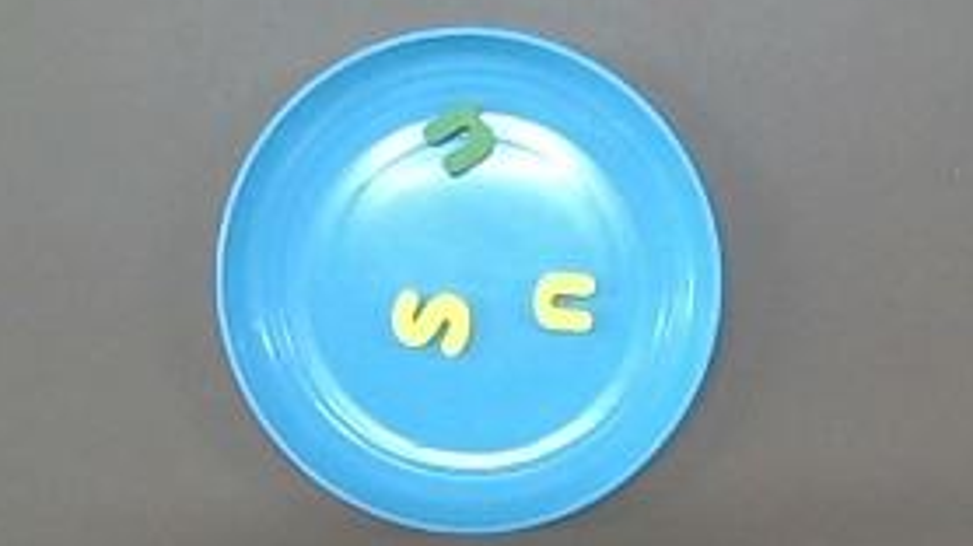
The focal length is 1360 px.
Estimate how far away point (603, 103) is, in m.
0.53
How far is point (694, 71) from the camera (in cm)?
54.4
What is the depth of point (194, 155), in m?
0.55
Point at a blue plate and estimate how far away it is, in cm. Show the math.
Position in the image: (474, 285)
Edge pixels: (218, 280), (719, 280)
Apparent size = 719 - 218 = 501 px
True size ~ 19.7 cm
Depth = focal length * true size / apparent size = 1360 * 19.7 / 501 = 53.5 cm
